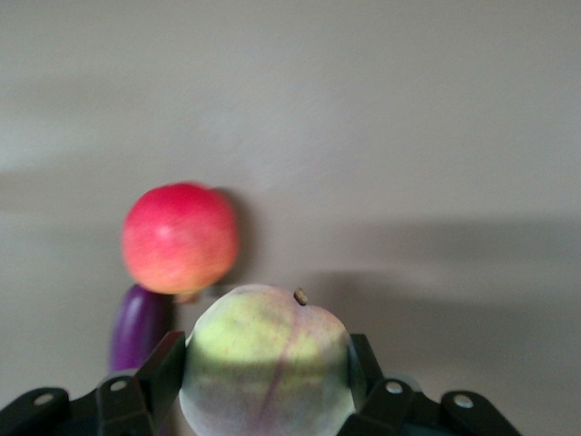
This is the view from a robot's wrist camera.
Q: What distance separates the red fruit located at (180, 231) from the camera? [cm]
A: 21.4 cm or so.
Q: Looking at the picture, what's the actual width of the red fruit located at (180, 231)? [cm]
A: About 7.4 cm.
